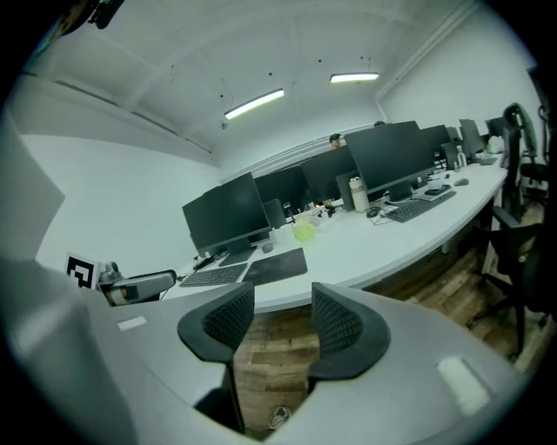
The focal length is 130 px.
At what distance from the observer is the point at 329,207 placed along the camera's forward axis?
3.525 feet

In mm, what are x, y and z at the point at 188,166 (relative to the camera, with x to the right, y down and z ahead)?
(-2114, -1229, 2547)

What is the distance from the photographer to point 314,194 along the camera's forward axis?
106.3 centimetres

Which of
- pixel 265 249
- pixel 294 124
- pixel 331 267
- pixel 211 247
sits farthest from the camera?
pixel 294 124

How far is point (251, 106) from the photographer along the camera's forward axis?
2058mm

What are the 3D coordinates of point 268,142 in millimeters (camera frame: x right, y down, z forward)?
(-318, -2105, 3292)

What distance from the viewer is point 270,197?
1050 millimetres

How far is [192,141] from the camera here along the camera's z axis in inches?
114.34

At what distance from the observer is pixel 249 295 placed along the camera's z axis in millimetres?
92

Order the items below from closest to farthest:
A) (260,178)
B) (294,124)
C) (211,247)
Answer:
(211,247), (260,178), (294,124)

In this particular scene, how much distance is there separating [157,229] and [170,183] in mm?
950

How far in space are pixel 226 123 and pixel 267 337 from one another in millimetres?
3784

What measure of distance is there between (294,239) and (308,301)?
392 millimetres

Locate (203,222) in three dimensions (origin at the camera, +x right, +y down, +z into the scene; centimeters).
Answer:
(-47.4, 2.1, 74.1)

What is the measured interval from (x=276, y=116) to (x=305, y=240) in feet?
12.724

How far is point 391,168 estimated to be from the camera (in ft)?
1.714

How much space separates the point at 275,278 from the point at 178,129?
12.710 ft

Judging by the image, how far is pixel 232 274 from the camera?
524 mm

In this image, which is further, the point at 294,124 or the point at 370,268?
the point at 294,124

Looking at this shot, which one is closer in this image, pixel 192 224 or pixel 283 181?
pixel 192 224

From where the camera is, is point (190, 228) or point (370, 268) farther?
point (190, 228)

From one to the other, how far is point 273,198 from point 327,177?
46.8cm

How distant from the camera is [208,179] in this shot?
3.156 m
